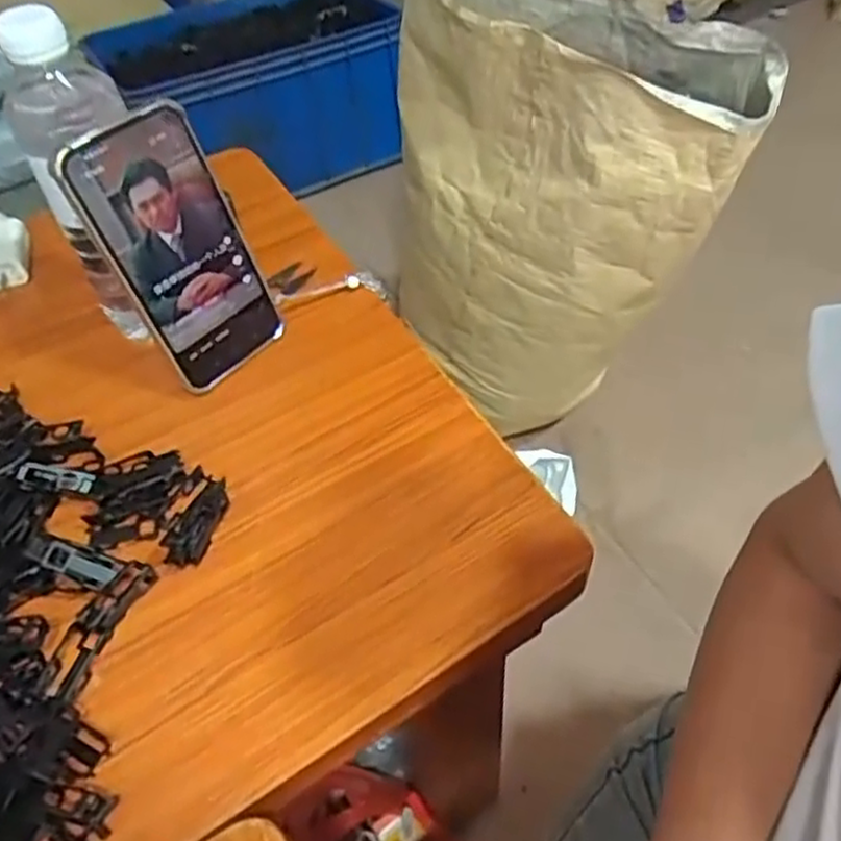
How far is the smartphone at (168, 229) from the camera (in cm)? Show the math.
Edges: (109, 126), (234, 371)
Physical size across the view ≈ 16.7 cm
Apparent size = √((234 − 109)² + (371 − 126)²) = 275 px
Focal length ≈ 750 px
Depth = focal length × physical size / apparent size = 750 × 16.7 / 275 = 45.5 cm
